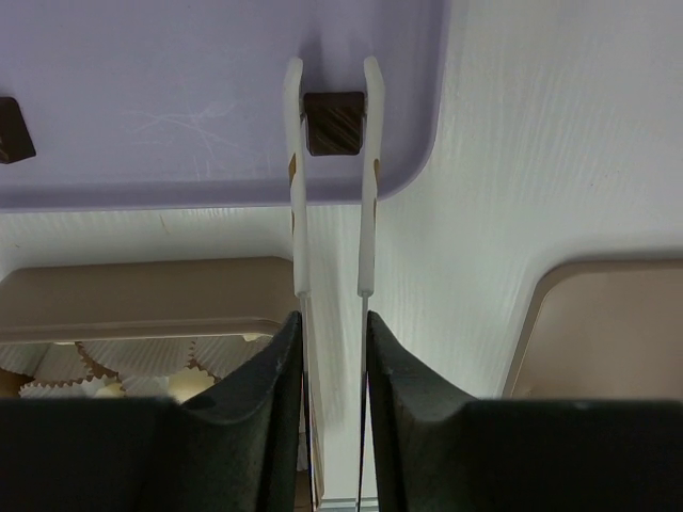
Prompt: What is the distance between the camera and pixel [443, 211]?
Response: Approximately 0.225 metres.

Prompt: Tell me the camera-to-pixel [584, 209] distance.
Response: Approximately 0.226 metres.

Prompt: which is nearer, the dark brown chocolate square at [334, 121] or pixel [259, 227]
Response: The dark brown chocolate square at [334, 121].

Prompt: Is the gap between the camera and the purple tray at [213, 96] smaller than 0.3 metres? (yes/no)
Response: Yes.

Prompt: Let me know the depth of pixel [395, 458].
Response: Approximately 0.070 metres.

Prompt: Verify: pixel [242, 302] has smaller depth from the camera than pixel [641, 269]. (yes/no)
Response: Yes.

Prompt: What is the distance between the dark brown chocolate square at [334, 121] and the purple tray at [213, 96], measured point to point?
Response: Approximately 0.057 metres.

